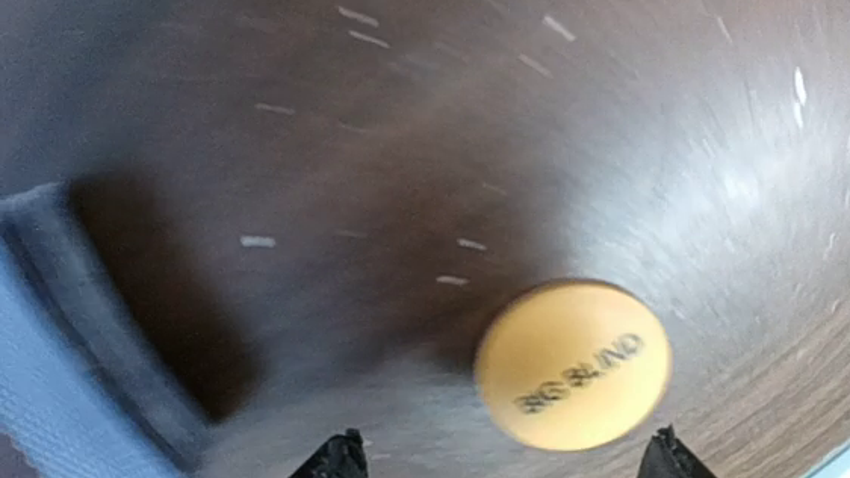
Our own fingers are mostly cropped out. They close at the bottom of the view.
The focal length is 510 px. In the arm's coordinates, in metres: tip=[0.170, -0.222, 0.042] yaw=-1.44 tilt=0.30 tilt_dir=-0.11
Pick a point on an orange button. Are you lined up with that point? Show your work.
Orange button: at (572, 368)
Going straight down, the gripper lands at: (495, 393)
Error right in the image ~ 0.019 m
Error up in the image ~ 0.007 m
Image right, in the arm's axes = (cos(yaw), sin(yaw)) = (cos(-1.44), sin(-1.44)) = (0.130, -0.991)
Image up, in the arm's axes = (-sin(yaw), cos(yaw)) = (0.991, 0.130)
Move = error right * image right + error up * image up = 0.019 * (0.130, -0.991) + 0.007 * (0.991, 0.130) = (0.009, -0.018) m
New position = tip + move = (0.170, -0.222) + (0.009, -0.018) = (0.179, -0.240) m
Length of the move = sqrt(0.009**2 + (-0.018)**2) = 0.02012 m
Lined up (within 0.02 m)? 0.02012 >= 0.02, so no
